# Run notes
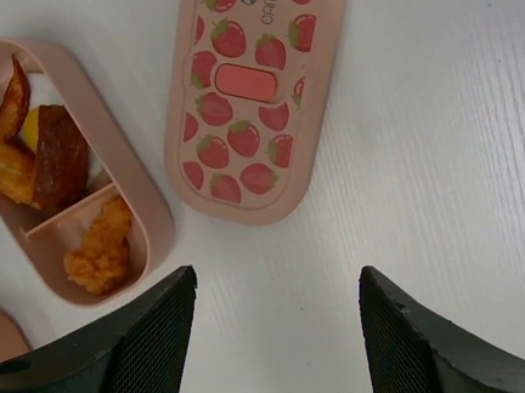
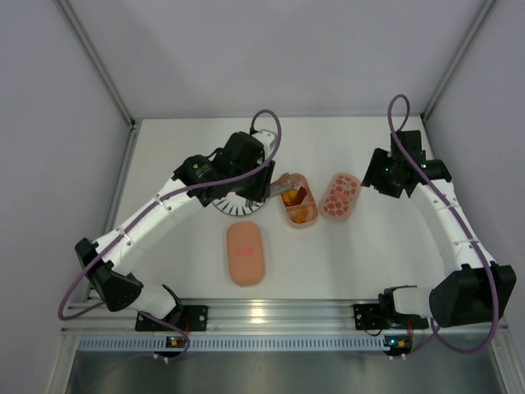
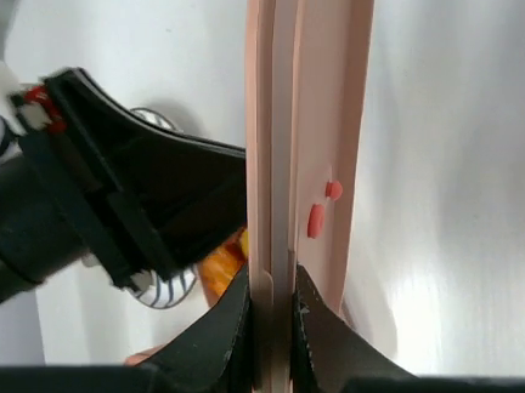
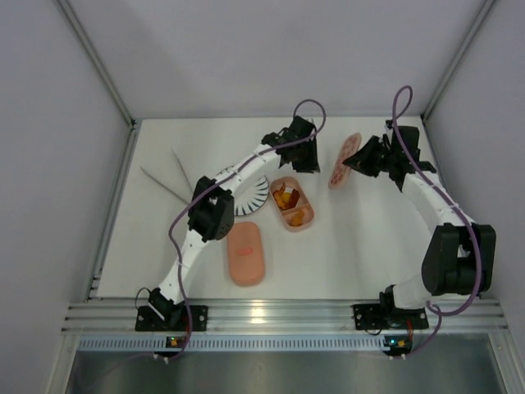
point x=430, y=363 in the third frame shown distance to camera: 11.4 inches
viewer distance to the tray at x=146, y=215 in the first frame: 12.7 inches
